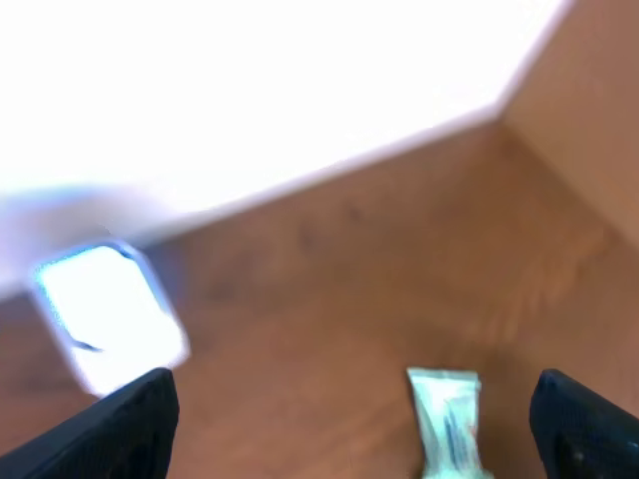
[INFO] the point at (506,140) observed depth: 84.8 cm.
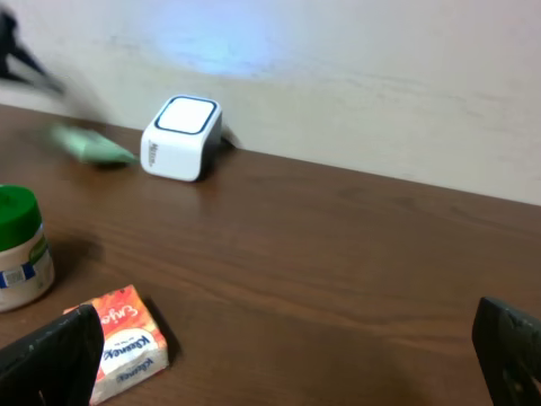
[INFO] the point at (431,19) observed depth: 48.4 cm.
